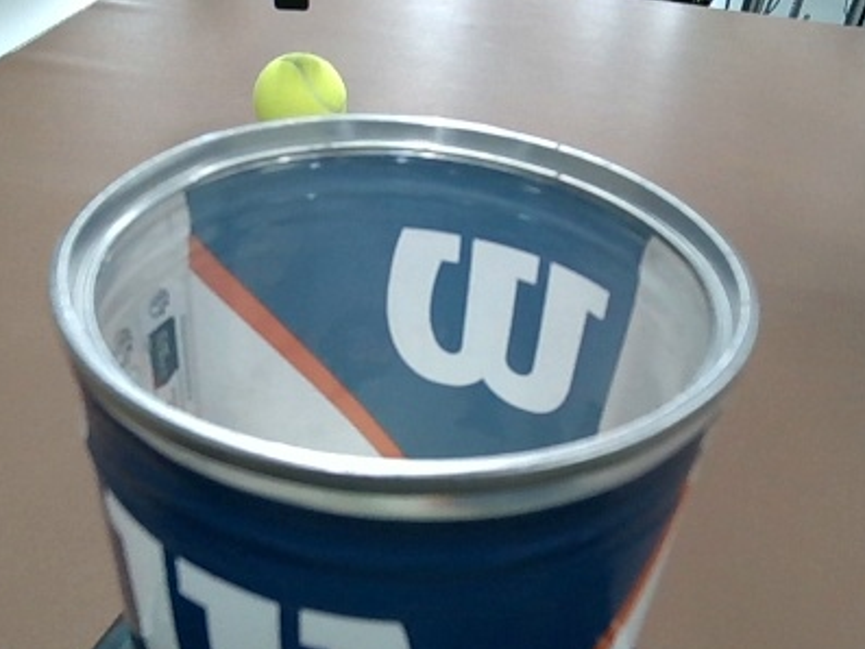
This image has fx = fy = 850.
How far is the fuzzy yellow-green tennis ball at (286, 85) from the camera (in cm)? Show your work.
Actual size ≈ 6.0 cm
Opposite edges: (254, 88), (343, 80)
Size in pixels = √((343 − 254)² + (88 − 80)²) = 89 px
Depth = focal length × actual size / size in pixels = 850 × 6.0 / 89 = 57.3 cm
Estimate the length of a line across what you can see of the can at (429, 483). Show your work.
Actual size ≈ 6.5 cm
Opposite edges: (101, 487), (687, 480)
Size in pixels = √((687 − 101)² + (487 − 480)²) = 586 px
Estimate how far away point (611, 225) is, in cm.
12.5
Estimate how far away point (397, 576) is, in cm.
8.4
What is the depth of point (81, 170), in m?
0.561
